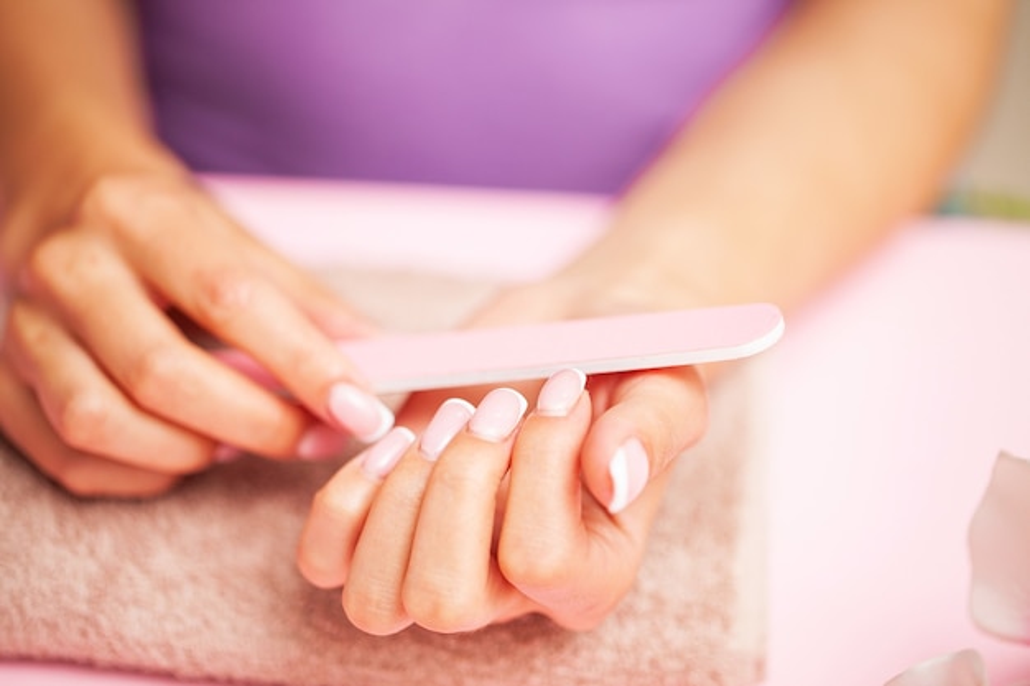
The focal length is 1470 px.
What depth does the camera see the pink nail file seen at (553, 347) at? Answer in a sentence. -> From the lens, the pink nail file seen at (553, 347) is about 0.368 meters away.
